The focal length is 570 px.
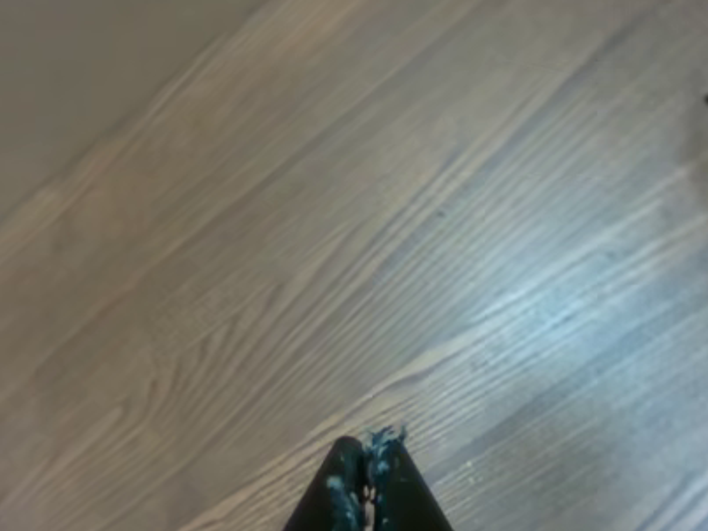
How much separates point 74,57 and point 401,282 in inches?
13.76

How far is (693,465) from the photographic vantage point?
0.363 m

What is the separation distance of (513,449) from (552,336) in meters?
0.085

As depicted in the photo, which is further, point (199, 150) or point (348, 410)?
point (199, 150)

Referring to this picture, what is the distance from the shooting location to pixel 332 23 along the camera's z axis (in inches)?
20.92

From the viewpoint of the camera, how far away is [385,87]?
49.9 cm

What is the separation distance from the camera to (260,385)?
0.475 m

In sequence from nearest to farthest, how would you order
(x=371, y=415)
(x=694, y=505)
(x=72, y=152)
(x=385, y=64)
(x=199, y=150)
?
1. (x=694, y=505)
2. (x=371, y=415)
3. (x=385, y=64)
4. (x=199, y=150)
5. (x=72, y=152)

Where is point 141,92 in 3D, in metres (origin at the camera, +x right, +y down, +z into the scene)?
(-0.211, -0.173, 0.575)

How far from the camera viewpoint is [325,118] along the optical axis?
20.12 inches

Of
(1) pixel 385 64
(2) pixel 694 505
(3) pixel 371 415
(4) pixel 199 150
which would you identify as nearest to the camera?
(2) pixel 694 505

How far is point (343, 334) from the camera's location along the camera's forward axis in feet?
1.514

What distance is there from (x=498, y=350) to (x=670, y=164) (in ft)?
0.609

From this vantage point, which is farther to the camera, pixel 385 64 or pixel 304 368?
pixel 385 64

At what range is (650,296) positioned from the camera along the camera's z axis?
1.289ft

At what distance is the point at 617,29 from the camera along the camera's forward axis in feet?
1.449

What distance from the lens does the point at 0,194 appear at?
58.9 centimetres

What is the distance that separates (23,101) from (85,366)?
0.807 ft

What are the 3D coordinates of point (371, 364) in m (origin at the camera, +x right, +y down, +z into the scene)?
(0.014, 0.078, 0.449)

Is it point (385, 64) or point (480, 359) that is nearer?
point (480, 359)

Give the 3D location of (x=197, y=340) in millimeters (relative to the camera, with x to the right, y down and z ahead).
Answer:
(-136, 65, 505)

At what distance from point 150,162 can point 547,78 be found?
0.376 metres

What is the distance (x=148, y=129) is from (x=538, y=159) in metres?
0.378
